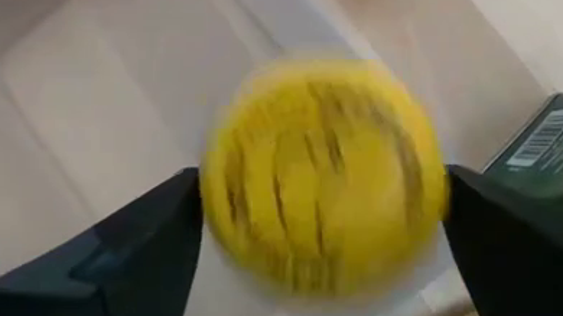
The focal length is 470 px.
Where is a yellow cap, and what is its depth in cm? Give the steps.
Location: (325, 191)
Edge pixels: (201, 178), (445, 178)
Apparent size = 445 - 201 = 244 px
Physical size ≈ 4.7 cm
Depth = focal length · physical size / apparent size = 470 · 4.7 / 244 = 9.1 cm
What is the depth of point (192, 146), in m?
0.207
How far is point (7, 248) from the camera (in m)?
0.163
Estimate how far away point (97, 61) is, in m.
0.214
